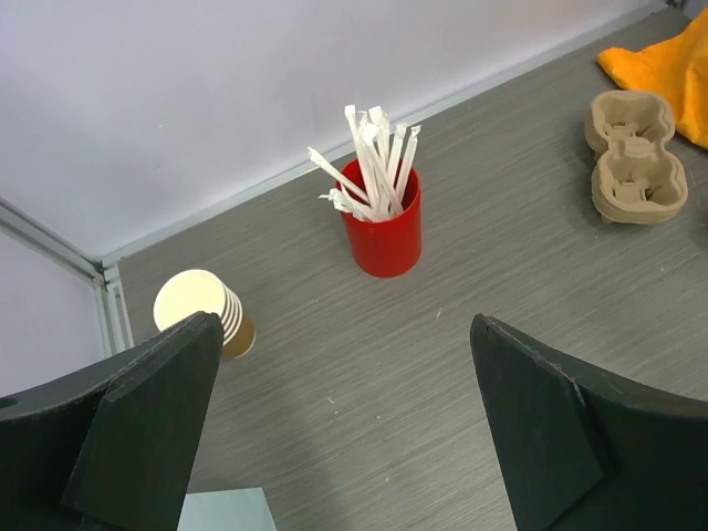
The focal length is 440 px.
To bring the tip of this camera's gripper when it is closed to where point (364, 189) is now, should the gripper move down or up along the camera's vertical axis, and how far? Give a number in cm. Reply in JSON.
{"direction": "up", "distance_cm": 12.4}

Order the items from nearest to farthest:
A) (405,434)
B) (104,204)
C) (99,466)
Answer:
(99,466) → (405,434) → (104,204)

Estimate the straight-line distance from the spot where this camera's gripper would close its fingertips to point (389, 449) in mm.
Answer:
444

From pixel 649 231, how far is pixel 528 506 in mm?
643

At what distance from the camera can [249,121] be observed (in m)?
0.664

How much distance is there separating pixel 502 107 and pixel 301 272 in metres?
0.450

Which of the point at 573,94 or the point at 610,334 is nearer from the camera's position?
the point at 610,334

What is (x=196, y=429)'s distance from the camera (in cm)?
12.5

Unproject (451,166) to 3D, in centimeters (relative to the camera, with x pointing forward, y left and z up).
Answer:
(71.2, -15.9, 16.6)

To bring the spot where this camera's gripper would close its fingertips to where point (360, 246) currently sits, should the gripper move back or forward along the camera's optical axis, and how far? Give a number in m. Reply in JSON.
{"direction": "forward", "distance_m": 0.435}

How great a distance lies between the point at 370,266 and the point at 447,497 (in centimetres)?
30.8

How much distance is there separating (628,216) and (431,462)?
0.408m

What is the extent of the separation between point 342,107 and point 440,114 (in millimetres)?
179

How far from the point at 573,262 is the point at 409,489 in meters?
0.376

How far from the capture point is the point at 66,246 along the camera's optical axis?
27.29 inches

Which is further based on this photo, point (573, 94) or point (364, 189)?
point (573, 94)

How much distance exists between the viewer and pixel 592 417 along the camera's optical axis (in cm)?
7.5

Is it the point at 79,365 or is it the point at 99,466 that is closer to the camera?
the point at 99,466

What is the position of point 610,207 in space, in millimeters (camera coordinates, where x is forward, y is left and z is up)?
(571, -338, 80)

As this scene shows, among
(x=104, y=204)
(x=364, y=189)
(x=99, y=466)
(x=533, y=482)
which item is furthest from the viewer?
(x=104, y=204)

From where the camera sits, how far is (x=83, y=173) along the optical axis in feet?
2.021

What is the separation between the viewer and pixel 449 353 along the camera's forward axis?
22.85 inches

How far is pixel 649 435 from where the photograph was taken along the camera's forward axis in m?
0.061

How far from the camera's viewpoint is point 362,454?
542mm

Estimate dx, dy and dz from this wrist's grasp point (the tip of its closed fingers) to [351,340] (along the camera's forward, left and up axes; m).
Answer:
(0.459, 0.002, -0.083)

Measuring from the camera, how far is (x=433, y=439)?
0.536m

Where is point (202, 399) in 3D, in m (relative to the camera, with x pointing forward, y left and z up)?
(0.130, 0.046, -0.040)
